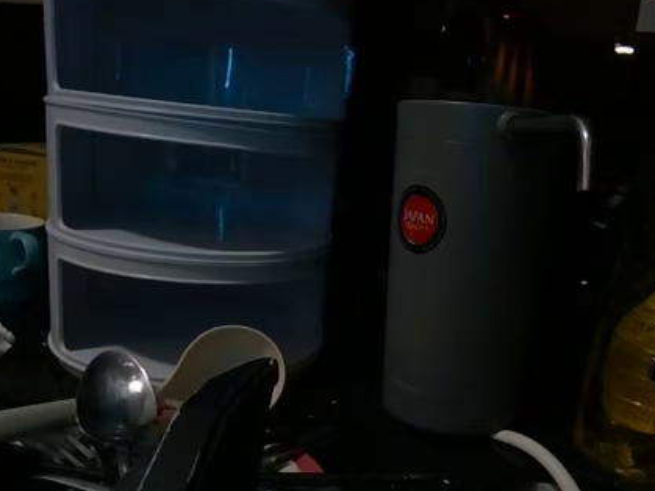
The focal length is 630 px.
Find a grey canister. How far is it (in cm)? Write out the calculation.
Position in the image: (479, 174)
Edge pixels: (474, 433), (496, 106)
Span in the image = √((496 - 474)² + (433 - 106)²) = 328 px
Real span ≈ 23.6 cm
Depth = focal length × real span / span in the image = 630 × 23.6 / 328 = 45.3 cm
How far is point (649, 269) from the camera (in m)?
0.448
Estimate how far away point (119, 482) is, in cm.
7.2
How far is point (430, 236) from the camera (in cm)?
44.1
